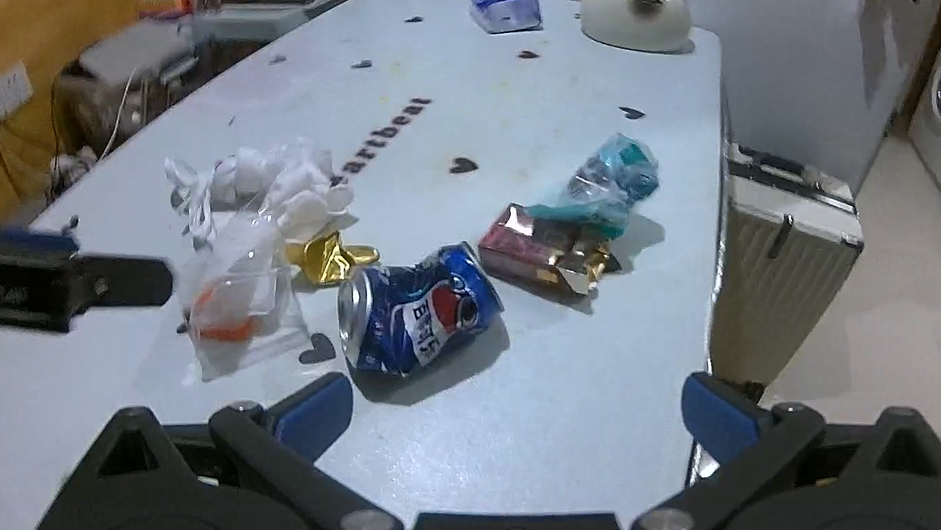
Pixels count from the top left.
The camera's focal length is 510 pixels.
Could you tell me the width of the can? Measure in inches.
=> 2.6
At what distance from the camera does the can appear? Measure in inches.
=> 11.8
What's the biggest dimension of the can? Measure in inches.
=> 4.1
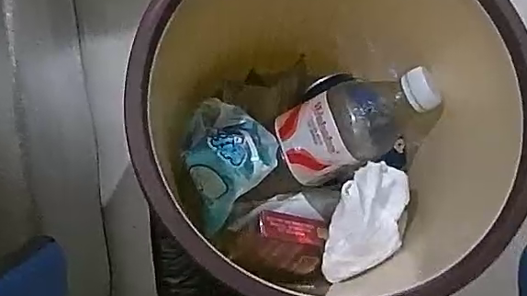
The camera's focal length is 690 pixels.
At what distance from the camera does the teal wrapper appear? Measure in inches.
=> 19.5
What's the biggest dimension of the crumpled white tissue? Measure in inches.
=> 3.5
